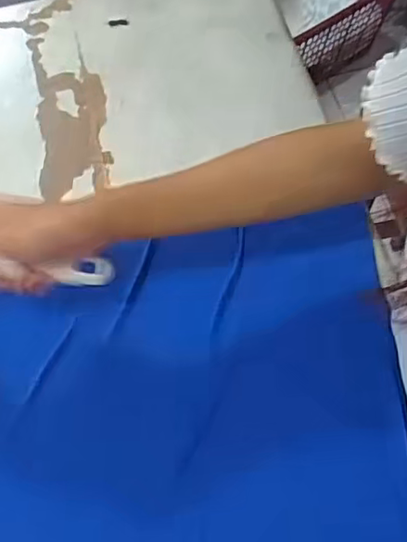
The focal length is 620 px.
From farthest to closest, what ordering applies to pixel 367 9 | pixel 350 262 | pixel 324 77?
pixel 324 77
pixel 367 9
pixel 350 262

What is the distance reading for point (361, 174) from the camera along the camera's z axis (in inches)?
16.93

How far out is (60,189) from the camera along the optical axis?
0.561 meters

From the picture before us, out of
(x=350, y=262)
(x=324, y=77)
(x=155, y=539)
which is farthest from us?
(x=324, y=77)

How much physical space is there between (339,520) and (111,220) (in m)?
0.267

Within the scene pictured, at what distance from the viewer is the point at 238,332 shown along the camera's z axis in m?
0.515

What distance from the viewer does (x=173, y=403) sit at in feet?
1.633

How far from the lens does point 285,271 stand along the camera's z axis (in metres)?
0.521

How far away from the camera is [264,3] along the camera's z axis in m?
0.638

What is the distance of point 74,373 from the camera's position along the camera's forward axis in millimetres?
497

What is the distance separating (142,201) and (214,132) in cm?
18.3

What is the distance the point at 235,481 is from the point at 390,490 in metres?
0.111

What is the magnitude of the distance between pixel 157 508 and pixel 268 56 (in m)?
0.418

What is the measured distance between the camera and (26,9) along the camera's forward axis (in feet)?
2.056

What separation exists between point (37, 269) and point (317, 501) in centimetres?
26.2

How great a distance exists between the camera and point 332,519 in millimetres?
464

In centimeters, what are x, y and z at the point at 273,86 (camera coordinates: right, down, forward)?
(7.0, -18.2, 59.7)

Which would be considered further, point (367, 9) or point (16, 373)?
point (367, 9)

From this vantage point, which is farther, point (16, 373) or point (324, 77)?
point (324, 77)

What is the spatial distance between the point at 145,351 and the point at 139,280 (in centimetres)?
5.7

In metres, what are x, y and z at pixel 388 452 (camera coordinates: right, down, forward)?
(0.137, 0.132, 0.475)

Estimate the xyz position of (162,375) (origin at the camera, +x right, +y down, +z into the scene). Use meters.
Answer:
(-0.032, 0.081, 0.504)

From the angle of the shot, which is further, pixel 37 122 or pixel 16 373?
pixel 37 122
